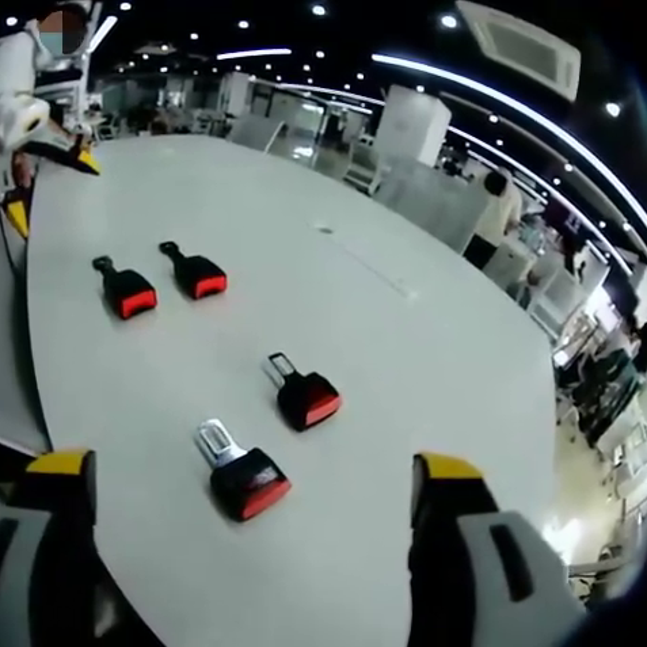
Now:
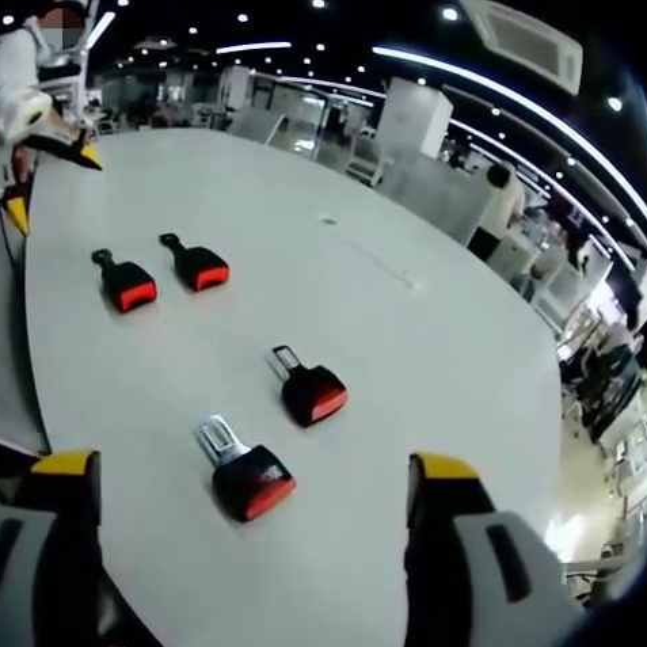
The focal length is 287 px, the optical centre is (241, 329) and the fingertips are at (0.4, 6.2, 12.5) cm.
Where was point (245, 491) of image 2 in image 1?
[241, 492]
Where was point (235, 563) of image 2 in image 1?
[232, 562]
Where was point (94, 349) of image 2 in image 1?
[95, 354]
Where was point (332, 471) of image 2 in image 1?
[327, 473]
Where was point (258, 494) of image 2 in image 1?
[254, 494]
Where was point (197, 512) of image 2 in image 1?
[194, 512]
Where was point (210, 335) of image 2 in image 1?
[209, 342]
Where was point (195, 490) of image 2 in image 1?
[193, 491]
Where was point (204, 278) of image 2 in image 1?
[202, 287]
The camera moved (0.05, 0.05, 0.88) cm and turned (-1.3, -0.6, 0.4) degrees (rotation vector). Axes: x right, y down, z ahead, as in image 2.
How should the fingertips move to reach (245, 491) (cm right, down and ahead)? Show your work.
Match in image 1: (241, 492)
Lens distortion: too large to triangulate
Estimated depth ≈ 17.9 cm
Right of the camera ≈ 0.2 cm
Down from the camera ≈ 11.3 cm
Offset = (right, down, depth) - fingertips = (0.2, 11.3, 17.9) - (0.4, 6.2, 12.5) = (-0.2, 5.1, 5.4) cm
Would the fingertips close on that exact spot? no
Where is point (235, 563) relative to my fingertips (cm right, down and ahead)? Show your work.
Match in image 1: (232, 562)
Lens distortion: noticeable, but triangulation still works here
Corrected for the turn = (232, 562) rotated by (1.3, 0.6, -0.4) degrees = (237, 551)
Disparity in y = 551 - 563 = -12 px
Pixels from centre = 551 - 329 = 222 px
Depth = (focal length * move down - pixels from centre * move ahead) / disparity = (287 * 0.05 - 222 * 0.88) / (-12) = (14.35 - 195.36) / (-12) = -181.01 / (-12) = 15.1 cm
Right of the camera ≈ -0.5 cm
Down from the camera ≈ 16.3 cm
Offset = (right, down, depth) - fingertips = (-0.5, 16.3, 15.1) - (0.4, 6.2, 12.5) = (-0.9, 10.1, 2.6) cm
Would the fingertips close on that exact spot? no
